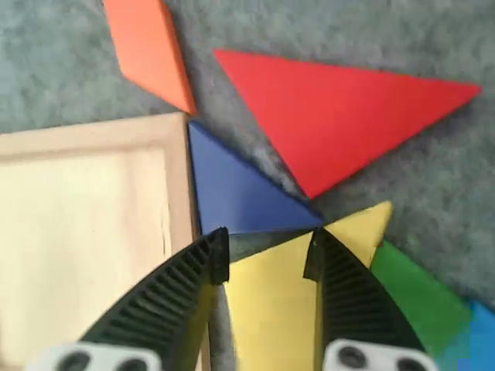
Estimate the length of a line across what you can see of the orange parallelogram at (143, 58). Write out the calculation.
True size ≈ 2.6 cm
Edges: (119, 65), (178, 48)
Size in the image = √((178 − 119)² + (65 − 48)²) = 61 px
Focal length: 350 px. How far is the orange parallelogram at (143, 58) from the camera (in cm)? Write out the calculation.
Distance = focal length × true size ÷ size in the image = 350 × 2.6 ÷ 61 = 14.9 cm
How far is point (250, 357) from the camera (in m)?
0.133
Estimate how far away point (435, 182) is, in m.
0.124
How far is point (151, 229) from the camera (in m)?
0.147
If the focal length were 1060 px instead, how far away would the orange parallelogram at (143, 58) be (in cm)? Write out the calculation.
Distance = focal length × true size ÷ size in the image = 1060 × 2.6 ÷ 61 = 45.2 cm
